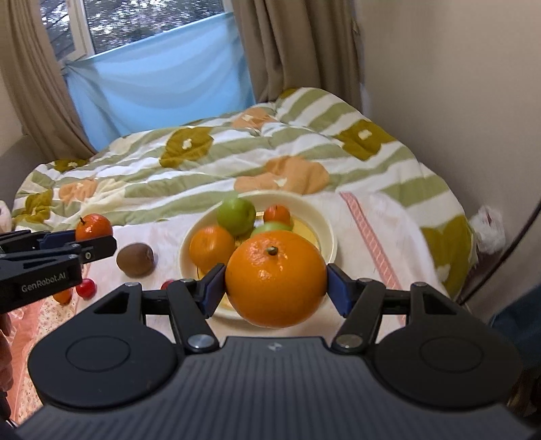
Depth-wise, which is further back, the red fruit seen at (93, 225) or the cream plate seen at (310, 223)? cream plate
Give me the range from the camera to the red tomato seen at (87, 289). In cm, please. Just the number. 29.9
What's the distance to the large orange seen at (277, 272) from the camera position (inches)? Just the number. 4.5
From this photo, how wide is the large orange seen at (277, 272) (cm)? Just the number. 5.1
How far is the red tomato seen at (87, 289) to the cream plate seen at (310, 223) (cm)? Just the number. 35.9
